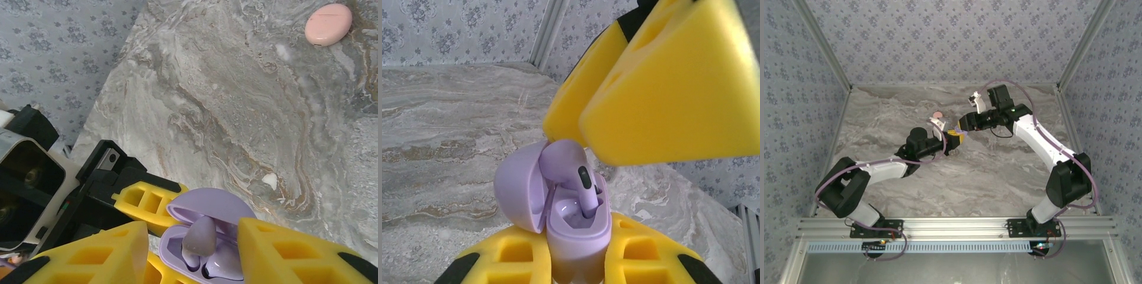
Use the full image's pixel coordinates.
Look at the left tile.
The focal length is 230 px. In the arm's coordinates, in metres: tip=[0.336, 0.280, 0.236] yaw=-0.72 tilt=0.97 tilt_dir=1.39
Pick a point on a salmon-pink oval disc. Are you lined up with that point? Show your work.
Salmon-pink oval disc: at (329, 24)
Where the gripper would land if it went straight down: (204, 229)
Error right in the image ~ 0.066 m
Error up in the image ~ 0.223 m
Image right, in the arm's axes = (cos(yaw), sin(yaw)) = (cos(-0.72), sin(-0.72)) = (0.752, -0.659)
Image up, in the arm's axes = (-sin(yaw), cos(yaw)) = (0.659, 0.752)
Move = error right * image right + error up * image up = 0.066 * (0.752, -0.659) + 0.223 * (0.659, 0.752) = (0.197, 0.124) m
New position = tip + move = (0.336, 0.280) + (0.197, 0.124) = (0.533, 0.404) m
Distance to move = sqrt(0.197**2 + 0.124**2) = 0.233 m
Lined up (within 0.02 m)? 0.233 >= 0.02, so no
